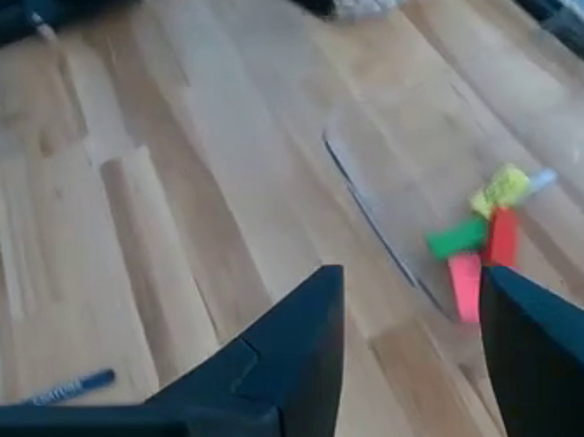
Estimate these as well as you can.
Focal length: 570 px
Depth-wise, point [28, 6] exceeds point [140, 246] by 16.8cm.
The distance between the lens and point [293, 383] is 6.3cm.
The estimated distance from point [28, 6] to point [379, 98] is 39.6cm.
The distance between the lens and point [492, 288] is 9.3cm.
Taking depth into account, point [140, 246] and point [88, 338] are 7.6cm apart.
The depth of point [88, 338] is 42.3cm.
